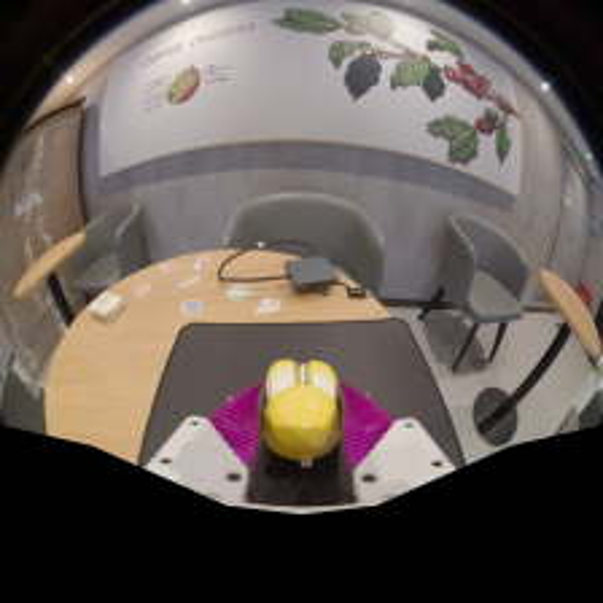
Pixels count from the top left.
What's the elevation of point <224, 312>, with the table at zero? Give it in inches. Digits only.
0.0
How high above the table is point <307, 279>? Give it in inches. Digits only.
1.1
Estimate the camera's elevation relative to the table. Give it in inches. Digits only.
8.3
